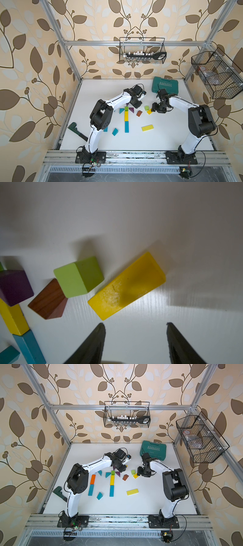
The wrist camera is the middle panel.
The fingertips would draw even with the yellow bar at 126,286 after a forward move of 0.02 metres.
